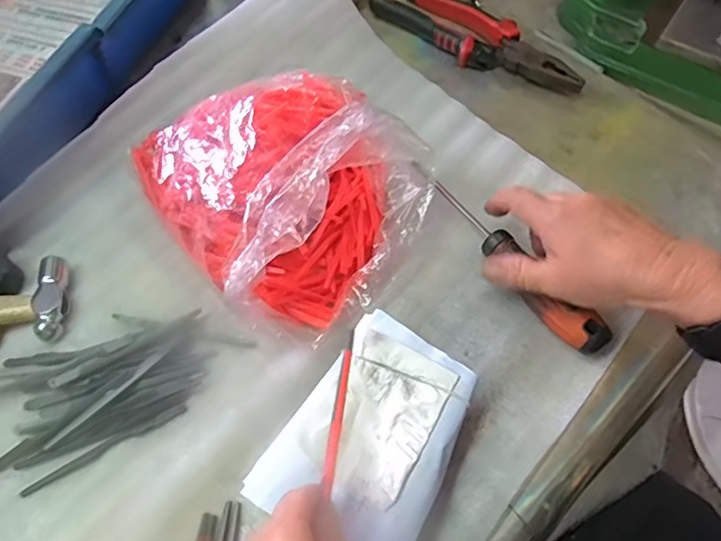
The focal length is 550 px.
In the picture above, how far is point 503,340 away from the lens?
15.08 inches

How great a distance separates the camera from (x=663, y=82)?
524 mm

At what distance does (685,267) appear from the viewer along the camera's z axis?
0.998ft

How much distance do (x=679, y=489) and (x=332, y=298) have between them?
11.65 inches

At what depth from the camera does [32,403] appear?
36.0cm

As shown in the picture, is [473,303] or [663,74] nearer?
[473,303]

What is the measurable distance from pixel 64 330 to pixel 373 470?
0.794ft

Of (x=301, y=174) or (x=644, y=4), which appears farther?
(x=644, y=4)

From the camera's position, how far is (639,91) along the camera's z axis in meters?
0.535

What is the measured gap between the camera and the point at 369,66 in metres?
0.527

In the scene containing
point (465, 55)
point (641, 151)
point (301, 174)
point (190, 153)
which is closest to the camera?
point (301, 174)

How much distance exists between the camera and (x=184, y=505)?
1.064 ft

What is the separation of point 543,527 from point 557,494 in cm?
2.2

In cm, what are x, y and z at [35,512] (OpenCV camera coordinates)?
(-19.4, 14.5, 33.0)

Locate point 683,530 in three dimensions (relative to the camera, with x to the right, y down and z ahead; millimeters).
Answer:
(212, 170, 363)

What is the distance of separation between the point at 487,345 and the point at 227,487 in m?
0.192

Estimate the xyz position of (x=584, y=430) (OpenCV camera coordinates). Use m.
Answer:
(0.146, 0.104, 0.361)

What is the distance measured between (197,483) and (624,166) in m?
0.417

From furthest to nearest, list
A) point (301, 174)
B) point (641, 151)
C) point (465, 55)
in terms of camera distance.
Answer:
point (465, 55)
point (641, 151)
point (301, 174)

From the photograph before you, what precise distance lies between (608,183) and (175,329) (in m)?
0.368

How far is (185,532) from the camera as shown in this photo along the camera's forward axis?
319 mm

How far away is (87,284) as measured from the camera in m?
0.412

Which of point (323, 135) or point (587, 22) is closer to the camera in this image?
point (323, 135)
